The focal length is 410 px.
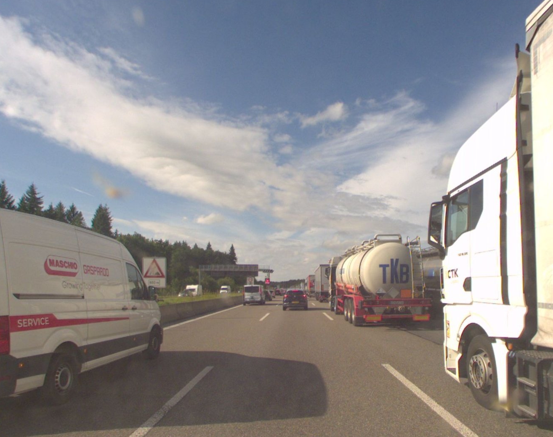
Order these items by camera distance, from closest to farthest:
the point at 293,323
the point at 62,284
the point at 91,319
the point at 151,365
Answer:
the point at 62,284, the point at 91,319, the point at 151,365, the point at 293,323

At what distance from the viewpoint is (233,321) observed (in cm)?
1975

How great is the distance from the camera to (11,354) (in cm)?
450

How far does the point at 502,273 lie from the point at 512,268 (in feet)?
0.56

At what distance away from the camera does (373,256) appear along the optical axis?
575 inches

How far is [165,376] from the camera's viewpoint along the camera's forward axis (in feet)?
23.3

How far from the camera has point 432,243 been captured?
6.30 meters

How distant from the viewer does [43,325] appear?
5061mm

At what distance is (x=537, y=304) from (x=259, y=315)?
831 inches

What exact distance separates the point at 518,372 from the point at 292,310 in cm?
2415

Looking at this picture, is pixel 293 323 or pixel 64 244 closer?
pixel 64 244

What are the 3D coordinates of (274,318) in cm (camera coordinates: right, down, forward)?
(-6, 515, 2082)

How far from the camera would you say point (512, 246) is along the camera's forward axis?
4.26 m

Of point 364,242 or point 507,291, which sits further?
point 364,242

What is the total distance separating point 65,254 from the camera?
19.4ft

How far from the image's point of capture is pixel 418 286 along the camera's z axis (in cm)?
1479

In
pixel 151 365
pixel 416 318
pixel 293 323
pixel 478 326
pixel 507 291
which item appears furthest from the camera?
pixel 293 323

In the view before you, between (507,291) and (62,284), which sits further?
(62,284)

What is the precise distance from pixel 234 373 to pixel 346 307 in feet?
40.9

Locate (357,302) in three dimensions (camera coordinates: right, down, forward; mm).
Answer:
(3200, 3213, 15566)

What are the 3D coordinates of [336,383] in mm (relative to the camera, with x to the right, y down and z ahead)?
(972, 2590, 6155)

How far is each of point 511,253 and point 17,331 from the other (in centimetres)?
557

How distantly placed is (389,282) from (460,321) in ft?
29.3
